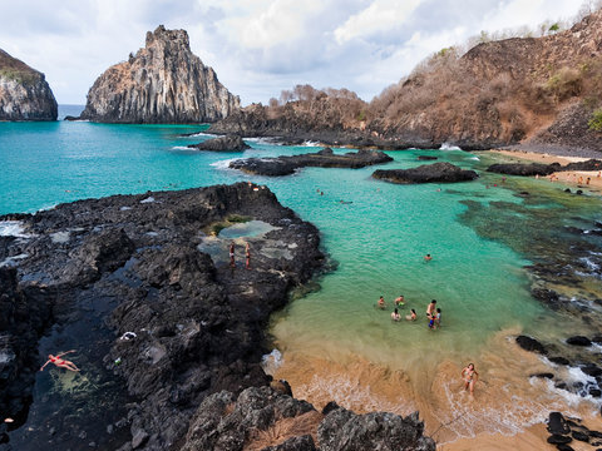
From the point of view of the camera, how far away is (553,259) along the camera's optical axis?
2329 cm

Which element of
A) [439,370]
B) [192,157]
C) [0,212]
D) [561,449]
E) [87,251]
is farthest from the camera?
[192,157]

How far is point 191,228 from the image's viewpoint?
90.4ft

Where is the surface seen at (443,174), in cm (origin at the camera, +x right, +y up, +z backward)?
(1931, 689, -4849)

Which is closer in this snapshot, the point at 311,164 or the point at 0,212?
the point at 0,212

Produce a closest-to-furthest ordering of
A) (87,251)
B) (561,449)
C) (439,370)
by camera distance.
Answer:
(561,449) < (439,370) < (87,251)

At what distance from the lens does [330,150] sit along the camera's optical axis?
230 ft

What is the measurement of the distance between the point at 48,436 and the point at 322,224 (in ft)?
76.8

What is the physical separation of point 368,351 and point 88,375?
408 inches

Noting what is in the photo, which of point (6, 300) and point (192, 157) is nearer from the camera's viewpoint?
point (6, 300)

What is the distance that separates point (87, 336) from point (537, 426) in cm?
1678

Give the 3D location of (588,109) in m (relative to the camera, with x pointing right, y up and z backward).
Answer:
(59.31, 23.90, -73.00)

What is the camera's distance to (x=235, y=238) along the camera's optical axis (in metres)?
26.6

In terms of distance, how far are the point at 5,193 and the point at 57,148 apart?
44.2 metres

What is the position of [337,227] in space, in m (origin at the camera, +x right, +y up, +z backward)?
(3.17, -0.15, -30.57)

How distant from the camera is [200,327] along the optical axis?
1410 centimetres

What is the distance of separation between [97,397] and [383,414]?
969 centimetres

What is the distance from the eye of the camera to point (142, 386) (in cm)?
1214

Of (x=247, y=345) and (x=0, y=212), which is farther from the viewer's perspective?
(x=0, y=212)

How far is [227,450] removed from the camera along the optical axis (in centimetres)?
702

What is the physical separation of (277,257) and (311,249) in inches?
98.8

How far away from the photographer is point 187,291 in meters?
17.9

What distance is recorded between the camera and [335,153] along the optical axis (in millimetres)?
74585
